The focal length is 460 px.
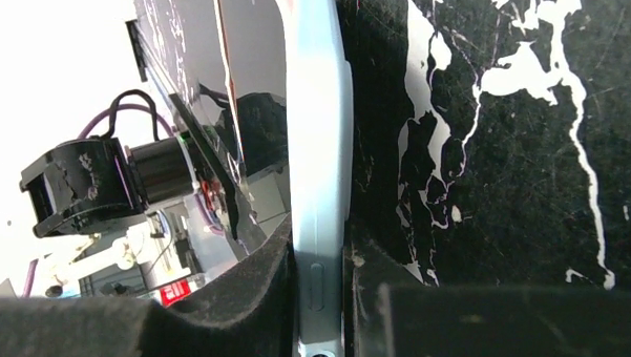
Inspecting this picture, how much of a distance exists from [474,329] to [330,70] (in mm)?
73

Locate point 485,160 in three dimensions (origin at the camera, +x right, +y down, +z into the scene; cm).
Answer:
(4.0, -0.4, 10.5)

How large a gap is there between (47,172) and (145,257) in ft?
3.541

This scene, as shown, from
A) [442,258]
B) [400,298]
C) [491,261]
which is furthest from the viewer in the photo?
[442,258]

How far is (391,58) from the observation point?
0.127 meters

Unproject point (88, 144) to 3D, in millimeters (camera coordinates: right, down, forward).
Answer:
(-203, -31, 423)

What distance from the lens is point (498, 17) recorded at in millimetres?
89

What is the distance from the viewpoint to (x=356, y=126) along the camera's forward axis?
0.157m

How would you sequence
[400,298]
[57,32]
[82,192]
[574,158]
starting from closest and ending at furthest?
1. [400,298]
2. [574,158]
3. [82,192]
4. [57,32]

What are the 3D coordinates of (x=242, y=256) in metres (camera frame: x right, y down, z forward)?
(-0.075, 0.081, 0.482)

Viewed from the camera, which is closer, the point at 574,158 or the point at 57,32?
the point at 574,158

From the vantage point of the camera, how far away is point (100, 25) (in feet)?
2.159

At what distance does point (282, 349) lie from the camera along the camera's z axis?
0.088m

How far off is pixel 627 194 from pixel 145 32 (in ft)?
1.965

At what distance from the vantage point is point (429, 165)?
12.6cm

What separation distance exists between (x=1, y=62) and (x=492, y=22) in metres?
0.713

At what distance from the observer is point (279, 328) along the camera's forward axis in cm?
8.4

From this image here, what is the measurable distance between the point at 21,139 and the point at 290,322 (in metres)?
0.735

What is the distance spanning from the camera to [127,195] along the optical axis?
435 millimetres

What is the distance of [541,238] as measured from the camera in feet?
0.317

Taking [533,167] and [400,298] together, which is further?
[533,167]

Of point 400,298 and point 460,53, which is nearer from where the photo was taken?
point 400,298

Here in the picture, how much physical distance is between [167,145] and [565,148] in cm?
42.8
